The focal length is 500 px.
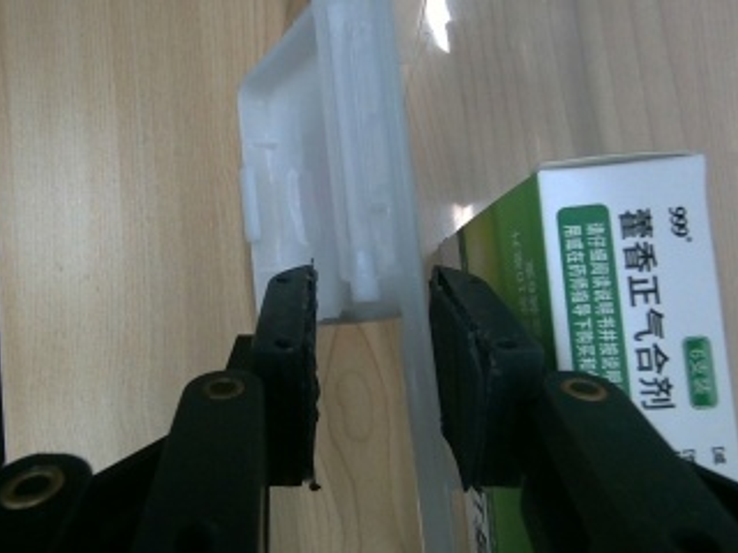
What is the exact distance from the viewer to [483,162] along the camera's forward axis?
0.611 ft

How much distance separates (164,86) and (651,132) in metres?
0.181

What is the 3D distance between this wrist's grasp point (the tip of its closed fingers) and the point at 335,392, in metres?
0.074

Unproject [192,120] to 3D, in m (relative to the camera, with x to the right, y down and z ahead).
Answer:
(-0.067, -0.059, 0.185)

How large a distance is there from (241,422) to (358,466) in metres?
0.125

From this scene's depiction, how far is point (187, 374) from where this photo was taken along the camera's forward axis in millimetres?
177

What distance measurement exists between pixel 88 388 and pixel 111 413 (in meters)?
0.013

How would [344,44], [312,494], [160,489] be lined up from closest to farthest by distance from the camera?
[160,489] < [344,44] < [312,494]

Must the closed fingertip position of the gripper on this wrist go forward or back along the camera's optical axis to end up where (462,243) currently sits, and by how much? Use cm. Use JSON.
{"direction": "forward", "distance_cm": 3.0}

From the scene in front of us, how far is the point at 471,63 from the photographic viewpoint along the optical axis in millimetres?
189

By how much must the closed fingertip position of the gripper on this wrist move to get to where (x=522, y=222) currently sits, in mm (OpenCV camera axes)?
(29, -19, -15)

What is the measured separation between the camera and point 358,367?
179mm

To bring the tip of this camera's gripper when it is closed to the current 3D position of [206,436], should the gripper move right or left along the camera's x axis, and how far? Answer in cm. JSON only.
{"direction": "left", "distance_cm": 1.9}

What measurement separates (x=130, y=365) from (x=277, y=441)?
0.410 feet

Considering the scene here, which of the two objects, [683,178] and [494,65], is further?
[494,65]

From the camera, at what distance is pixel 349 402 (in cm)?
17.8

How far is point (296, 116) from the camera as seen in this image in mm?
127

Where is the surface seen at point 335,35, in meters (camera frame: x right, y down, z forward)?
(-0.006, -0.042, 0.088)

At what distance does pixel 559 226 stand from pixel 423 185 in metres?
0.101

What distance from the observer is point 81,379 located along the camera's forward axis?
175 mm

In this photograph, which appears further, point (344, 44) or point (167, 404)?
point (167, 404)

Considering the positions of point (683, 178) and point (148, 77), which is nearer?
point (683, 178)

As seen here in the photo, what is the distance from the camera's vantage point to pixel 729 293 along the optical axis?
184 millimetres

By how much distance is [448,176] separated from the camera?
185 millimetres

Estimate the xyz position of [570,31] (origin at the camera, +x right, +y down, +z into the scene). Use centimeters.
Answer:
(7.4, -9.1, 19.1)

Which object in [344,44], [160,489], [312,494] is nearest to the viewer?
[160,489]

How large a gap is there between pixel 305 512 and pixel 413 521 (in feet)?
0.125
